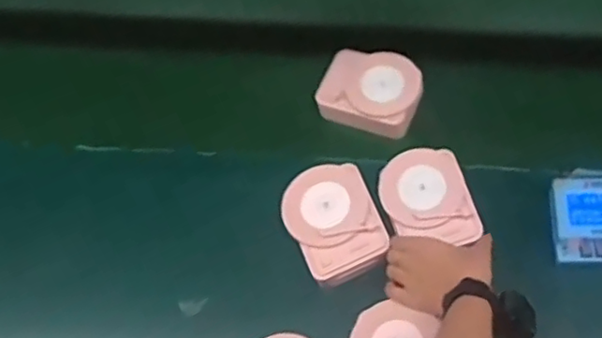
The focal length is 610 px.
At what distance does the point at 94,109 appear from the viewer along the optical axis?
922 millimetres

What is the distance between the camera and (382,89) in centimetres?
82.2

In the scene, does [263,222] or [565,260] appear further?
[263,222]

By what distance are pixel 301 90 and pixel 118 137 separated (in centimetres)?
26.6

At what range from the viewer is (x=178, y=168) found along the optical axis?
0.953 metres

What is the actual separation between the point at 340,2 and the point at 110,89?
0.345 metres

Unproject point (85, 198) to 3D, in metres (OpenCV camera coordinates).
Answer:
(-0.275, 0.035, 0.918)

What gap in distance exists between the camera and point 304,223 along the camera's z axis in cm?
73.8

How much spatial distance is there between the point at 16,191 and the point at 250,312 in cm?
35.1

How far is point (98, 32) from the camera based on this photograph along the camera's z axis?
0.953 m

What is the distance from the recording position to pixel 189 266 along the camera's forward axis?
0.962 meters

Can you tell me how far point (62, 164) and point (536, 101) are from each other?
26.50 inches

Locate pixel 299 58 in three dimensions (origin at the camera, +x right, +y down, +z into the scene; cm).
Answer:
(0.4, -17.5, 97.9)

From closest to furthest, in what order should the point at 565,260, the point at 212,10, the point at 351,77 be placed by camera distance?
the point at 565,260
the point at 351,77
the point at 212,10

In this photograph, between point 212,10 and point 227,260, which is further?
point 212,10

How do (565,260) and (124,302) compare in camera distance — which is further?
(124,302)

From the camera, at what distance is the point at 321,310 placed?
972mm

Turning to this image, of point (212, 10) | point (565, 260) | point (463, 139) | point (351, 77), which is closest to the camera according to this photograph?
point (565, 260)

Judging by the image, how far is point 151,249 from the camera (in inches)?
37.25

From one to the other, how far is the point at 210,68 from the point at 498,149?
456 millimetres

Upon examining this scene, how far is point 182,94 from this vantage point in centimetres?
96.1

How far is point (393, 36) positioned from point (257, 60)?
0.701ft

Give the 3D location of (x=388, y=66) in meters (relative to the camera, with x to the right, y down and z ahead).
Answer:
(0.123, -0.141, 0.828)
